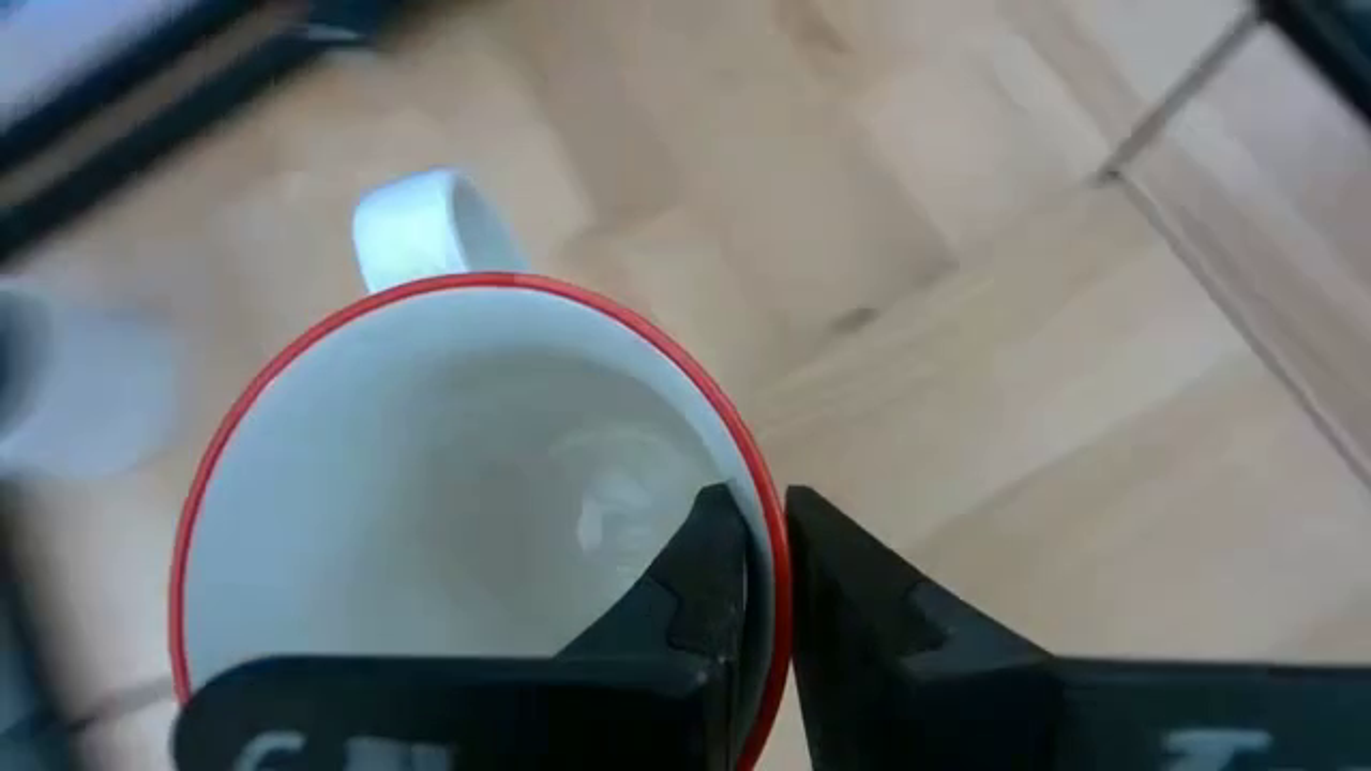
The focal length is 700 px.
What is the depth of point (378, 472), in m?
0.121
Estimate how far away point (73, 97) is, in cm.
43.2
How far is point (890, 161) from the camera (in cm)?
35.0
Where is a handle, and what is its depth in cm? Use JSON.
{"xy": [429, 215], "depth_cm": 11.2}
